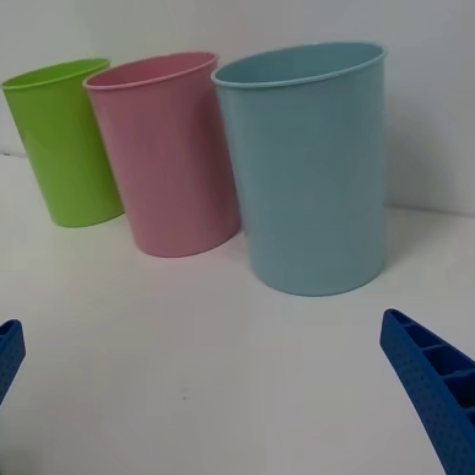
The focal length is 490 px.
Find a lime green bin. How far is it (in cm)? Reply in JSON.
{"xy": [54, 119], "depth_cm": 66.0}
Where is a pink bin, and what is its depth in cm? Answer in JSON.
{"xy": [162, 135], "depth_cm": 53.3}
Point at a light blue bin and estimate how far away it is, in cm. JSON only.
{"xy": [306, 149], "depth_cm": 41.5}
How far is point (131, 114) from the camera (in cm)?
52.4
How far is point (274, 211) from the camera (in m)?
0.458
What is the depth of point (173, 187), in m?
0.561
